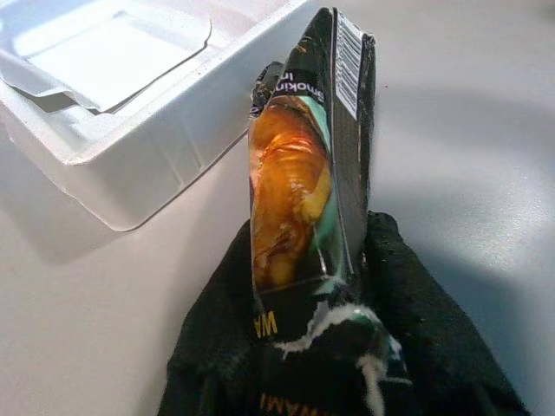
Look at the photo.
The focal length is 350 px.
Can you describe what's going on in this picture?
A gripper with dark fingers is holding a crumpled, torn black pack with an orange-brown picture and a barcode on it. Behind it to the left is a white tray or box with white pieces inside. Everything is on or above a plain pale surface.

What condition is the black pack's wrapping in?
Torn and crumpled

Depth difference? the spot at pixel <109, 306> vs. the cigarette pack at <308, 164>. Report lengths in cm. Format: JSON
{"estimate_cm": 4.3}

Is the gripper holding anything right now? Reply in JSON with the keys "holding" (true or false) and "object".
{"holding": true, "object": "crumpled black pack with a picture and barcode"}

Let me know the depth of the spot at pixel <499, 224>. Report lengths in cm. Format: JSON
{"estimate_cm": 10.6}

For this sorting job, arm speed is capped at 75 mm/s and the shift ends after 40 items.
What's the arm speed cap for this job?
75 mm/s

